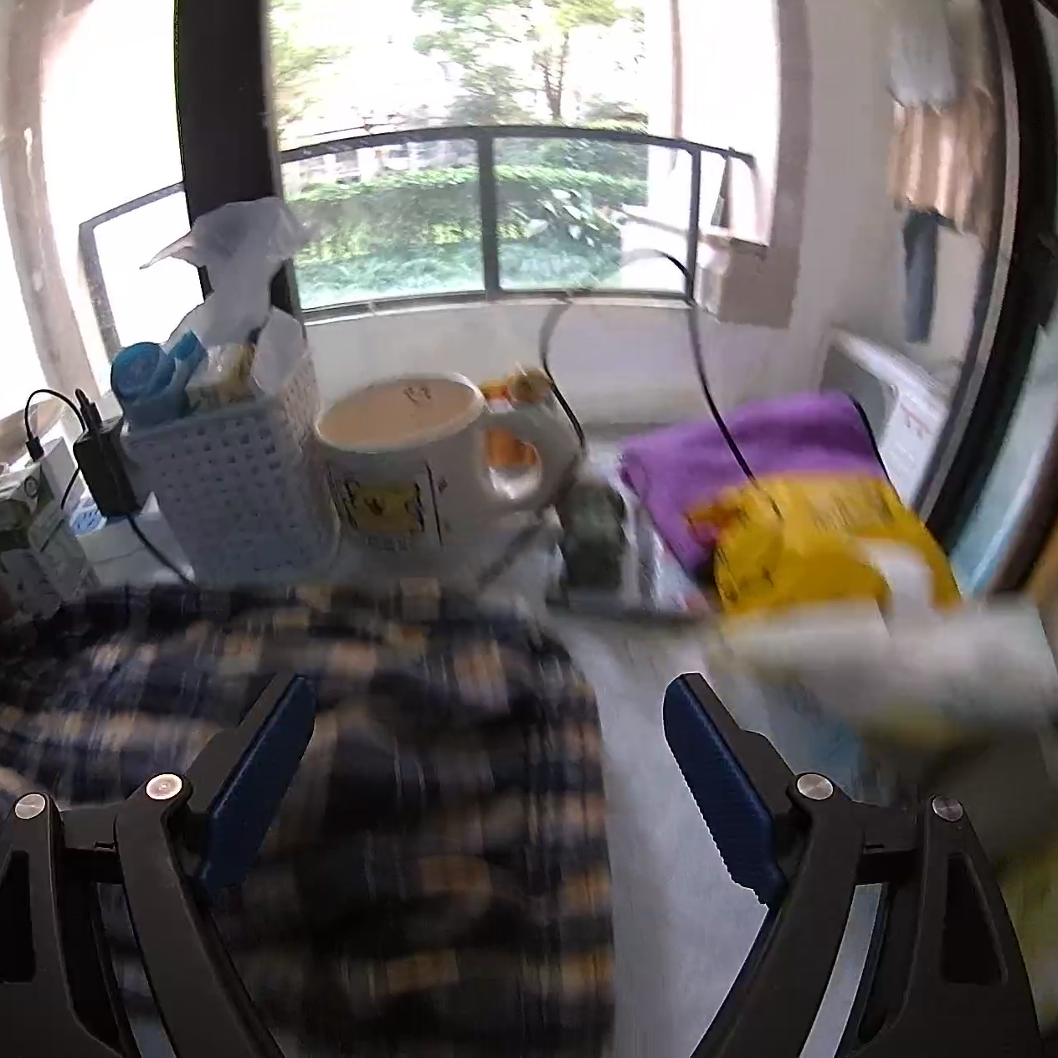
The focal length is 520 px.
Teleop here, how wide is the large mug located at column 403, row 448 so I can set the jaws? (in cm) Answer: approximately 13.1 cm
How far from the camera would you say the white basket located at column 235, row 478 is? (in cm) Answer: approximately 23.8 cm
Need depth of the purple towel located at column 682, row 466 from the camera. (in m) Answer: approximately 0.291 m
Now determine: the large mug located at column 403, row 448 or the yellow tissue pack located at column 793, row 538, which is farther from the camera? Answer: the large mug
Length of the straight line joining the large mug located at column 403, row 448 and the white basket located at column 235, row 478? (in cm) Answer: approximately 8.8 cm
